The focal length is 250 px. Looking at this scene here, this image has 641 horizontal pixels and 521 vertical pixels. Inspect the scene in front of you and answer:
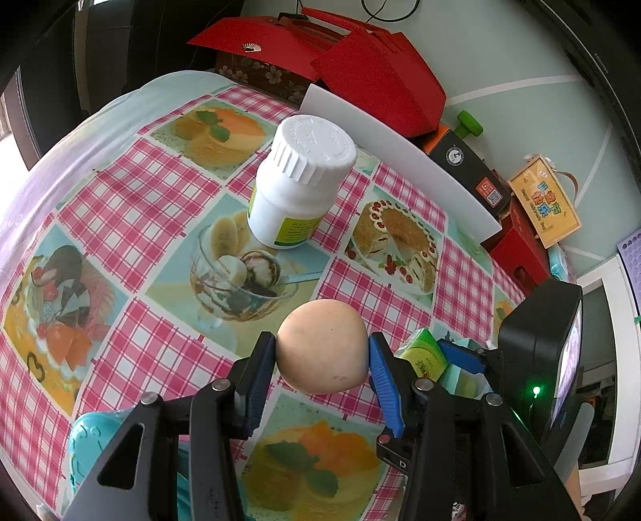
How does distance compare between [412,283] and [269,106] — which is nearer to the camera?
[412,283]

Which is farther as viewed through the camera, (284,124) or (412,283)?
(412,283)

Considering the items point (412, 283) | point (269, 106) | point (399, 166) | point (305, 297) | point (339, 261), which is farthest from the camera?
point (399, 166)

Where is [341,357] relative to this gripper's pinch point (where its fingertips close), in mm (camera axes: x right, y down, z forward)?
(10, 2, -24)

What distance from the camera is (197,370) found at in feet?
0.471

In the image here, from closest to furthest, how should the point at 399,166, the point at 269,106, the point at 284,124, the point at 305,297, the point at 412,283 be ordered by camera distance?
the point at 284,124 → the point at 305,297 → the point at 412,283 → the point at 269,106 → the point at 399,166

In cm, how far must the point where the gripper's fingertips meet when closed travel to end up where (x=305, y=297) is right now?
7.0

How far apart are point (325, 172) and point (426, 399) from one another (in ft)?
0.378

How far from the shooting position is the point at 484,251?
0.336 meters

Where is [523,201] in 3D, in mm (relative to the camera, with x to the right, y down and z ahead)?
(507, -185, 433)

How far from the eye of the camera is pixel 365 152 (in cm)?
30.3

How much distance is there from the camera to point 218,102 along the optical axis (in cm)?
24.1

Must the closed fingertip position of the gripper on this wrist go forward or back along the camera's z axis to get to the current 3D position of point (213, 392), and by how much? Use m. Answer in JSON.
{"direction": "back", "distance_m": 0.062}

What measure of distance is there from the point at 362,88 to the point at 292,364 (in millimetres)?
371

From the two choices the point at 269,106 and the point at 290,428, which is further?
the point at 269,106

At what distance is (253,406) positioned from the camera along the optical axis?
0.072 metres

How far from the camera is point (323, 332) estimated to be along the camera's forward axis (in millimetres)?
111

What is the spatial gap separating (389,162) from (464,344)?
0.285 meters

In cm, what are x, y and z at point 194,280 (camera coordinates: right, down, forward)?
(-9.3, 0.3, 16.7)

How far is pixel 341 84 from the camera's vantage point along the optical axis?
0.951 feet

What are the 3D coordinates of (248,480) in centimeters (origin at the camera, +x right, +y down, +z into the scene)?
(-5.0, 14.4, 12.3)

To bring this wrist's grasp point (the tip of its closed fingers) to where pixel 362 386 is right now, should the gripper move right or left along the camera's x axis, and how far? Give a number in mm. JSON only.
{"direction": "right", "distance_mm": 35}

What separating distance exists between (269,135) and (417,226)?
8.20 inches

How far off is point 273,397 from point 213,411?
0.106m

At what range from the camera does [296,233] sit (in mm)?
176

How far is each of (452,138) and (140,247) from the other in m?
0.406

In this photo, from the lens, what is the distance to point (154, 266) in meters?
0.156
